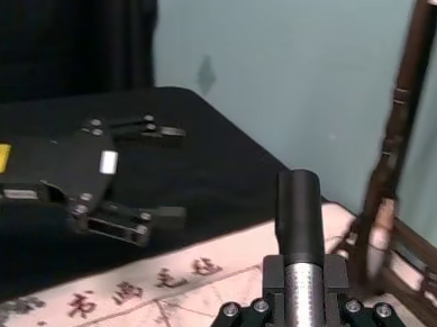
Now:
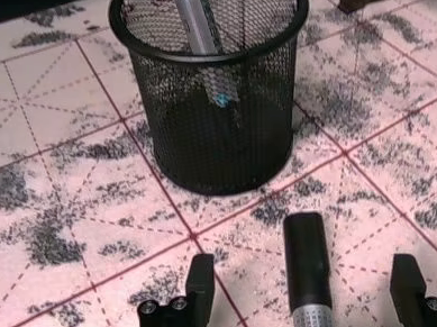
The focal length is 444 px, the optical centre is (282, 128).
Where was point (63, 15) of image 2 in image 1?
[20, 311]
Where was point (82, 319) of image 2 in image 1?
out of view
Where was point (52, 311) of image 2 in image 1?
out of view
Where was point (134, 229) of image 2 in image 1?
out of view
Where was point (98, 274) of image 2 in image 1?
out of view
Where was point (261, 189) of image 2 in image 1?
out of view
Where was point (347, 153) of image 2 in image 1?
out of view
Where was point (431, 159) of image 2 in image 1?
out of view
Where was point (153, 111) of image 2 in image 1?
out of view
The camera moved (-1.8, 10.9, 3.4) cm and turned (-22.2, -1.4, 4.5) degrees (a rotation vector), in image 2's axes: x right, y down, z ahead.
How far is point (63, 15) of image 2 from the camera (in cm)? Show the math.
In image 1: (20, 311)
Lens distortion: small
With the camera's turn undone = (20, 311) rotated by (22.2, 1.4, -4.5) degrees = (62, 146)
Disparity in y = 146 − 15 = 131 px
Pixels from centre = 146 − 128 = 18 px
Depth = (focal length × move down − pixels from centre × move ahead) ÷ disparity = (444 × 10.9 − 18 × 3.4) ÷ 131 = (4839.6 − 61.2) ÷ 131 = 4778.4 ÷ 131 = 36.5 cm
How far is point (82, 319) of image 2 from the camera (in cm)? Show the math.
In image 1: out of view, so can't triangulate
Depth ≈ 19.6 cm
